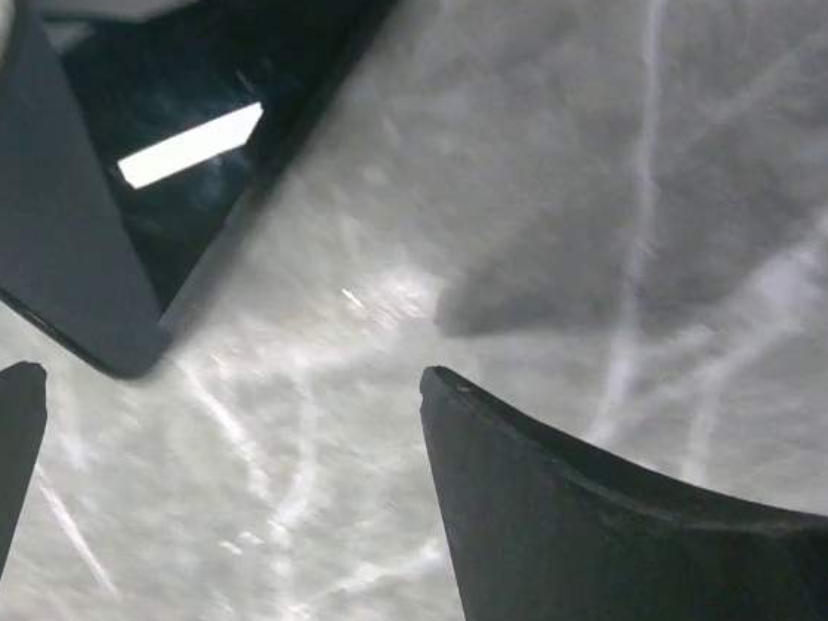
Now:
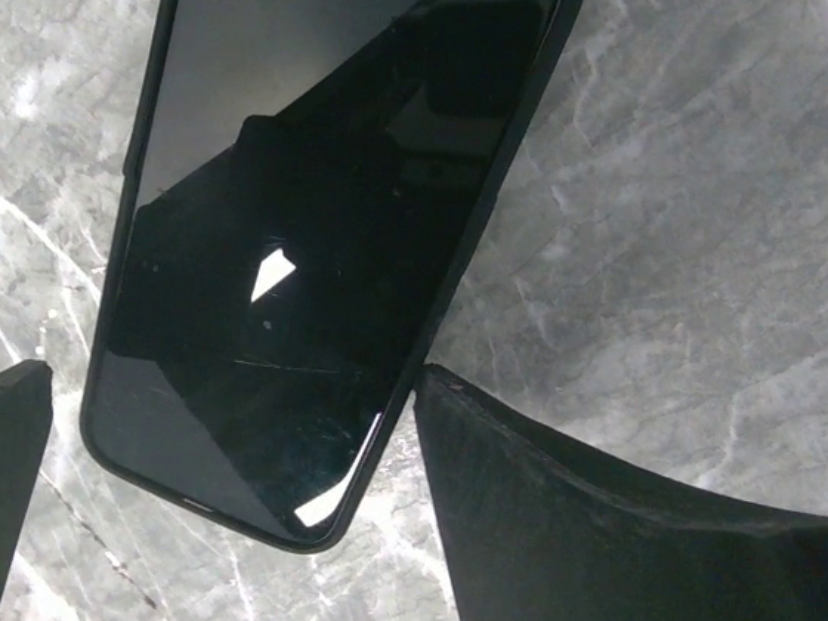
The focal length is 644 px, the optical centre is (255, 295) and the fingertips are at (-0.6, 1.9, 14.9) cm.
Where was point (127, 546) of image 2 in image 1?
out of view
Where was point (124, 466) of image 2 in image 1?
out of view
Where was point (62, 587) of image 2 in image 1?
out of view
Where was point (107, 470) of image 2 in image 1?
out of view
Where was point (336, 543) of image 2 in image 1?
[146, 373]
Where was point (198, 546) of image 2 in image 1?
[35, 350]
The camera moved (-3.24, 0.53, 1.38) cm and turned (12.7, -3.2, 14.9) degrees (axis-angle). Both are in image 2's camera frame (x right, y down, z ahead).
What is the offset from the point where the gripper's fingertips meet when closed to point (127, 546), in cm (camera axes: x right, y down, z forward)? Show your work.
In image 1: out of view, so can't triangulate
Depth by eye ≈ 19.8 cm
Right of the camera = (x - centre x) × depth / focal length = (127 - 255) × 19.8 / 644 = -3.9 cm
Down from the camera = (y - centre y) × depth / focal length = (546 - 295) × 19.8 / 644 = 7.7 cm
From the fingertips = (right, down, depth) - fingertips = (-3.9, 7.7, 19.8) - (-0.6, 1.9, 14.9) = (-3.3, 5.8, 4.9) cm
Between the fingers? no
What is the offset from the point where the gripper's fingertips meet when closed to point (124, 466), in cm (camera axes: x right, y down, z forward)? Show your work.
In image 1: out of view, so can't triangulate
Depth by eye ≈ 18.0 cm
Right of the camera = (x - centre x) × depth / focal length = (124 - 255) × 18.0 / 644 = -3.7 cm
Down from the camera = (y - centre y) × depth / focal length = (466 - 295) × 18.0 / 644 = 4.8 cm
From the fingertips = (right, down, depth) - fingertips = (-3.7, 4.8, 18.0) - (-0.6, 1.9, 14.9) = (-3.1, 2.9, 3.1) cm
Between the fingers? no
